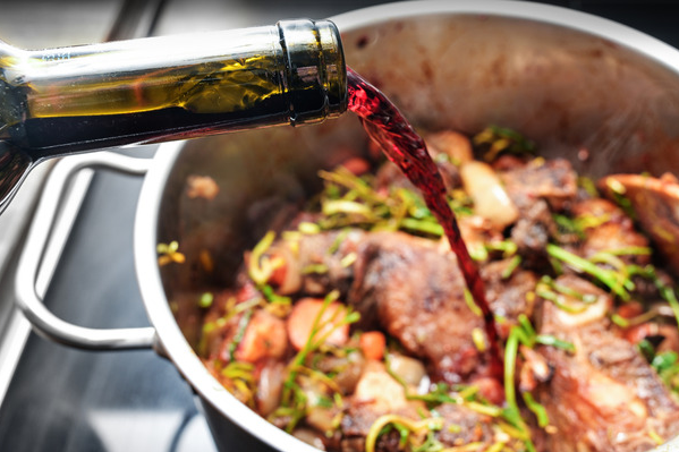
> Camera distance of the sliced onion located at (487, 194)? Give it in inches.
17.6 inches, roughly.
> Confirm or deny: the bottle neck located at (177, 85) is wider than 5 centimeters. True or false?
false
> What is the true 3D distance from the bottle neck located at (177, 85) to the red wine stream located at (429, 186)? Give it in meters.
About 0.117 meters apart.
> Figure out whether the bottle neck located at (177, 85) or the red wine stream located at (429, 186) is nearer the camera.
The bottle neck, it seems.
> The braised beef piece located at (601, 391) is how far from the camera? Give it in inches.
Somewhere near 15.4 inches.
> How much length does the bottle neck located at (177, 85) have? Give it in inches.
Approximately 3.3 inches.
